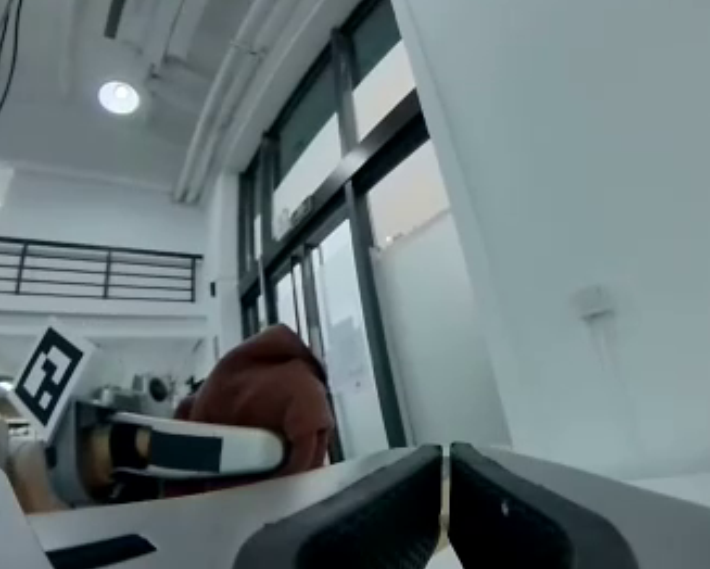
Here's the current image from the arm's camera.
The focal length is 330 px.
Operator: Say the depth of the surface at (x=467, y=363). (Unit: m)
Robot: Approximately 1.461 m.
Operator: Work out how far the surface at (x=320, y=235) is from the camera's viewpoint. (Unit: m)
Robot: About 2.743 m from the camera.
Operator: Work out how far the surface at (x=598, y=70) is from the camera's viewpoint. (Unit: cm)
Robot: It's roughly 71.2 cm from the lens.
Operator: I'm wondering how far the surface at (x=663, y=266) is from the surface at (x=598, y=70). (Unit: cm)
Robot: Approximately 64.5 cm.
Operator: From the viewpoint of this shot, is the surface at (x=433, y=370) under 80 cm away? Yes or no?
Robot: no
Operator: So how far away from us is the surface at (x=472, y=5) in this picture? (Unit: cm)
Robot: About 117.0 cm.
